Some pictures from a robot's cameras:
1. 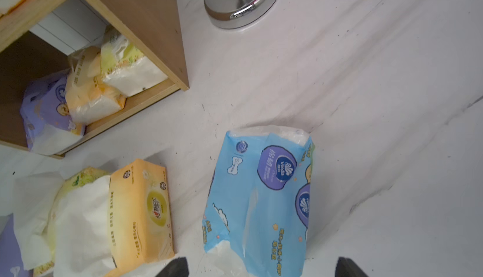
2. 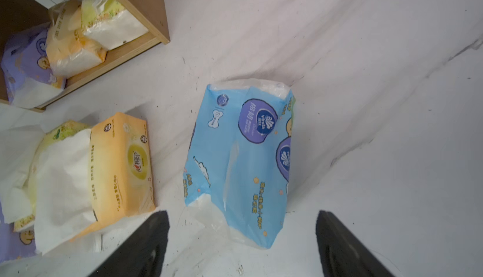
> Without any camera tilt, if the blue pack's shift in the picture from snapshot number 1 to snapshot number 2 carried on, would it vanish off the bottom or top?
Top.
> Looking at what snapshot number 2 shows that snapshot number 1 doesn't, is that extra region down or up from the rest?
Down.
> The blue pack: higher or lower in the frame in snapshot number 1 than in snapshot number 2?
Lower.
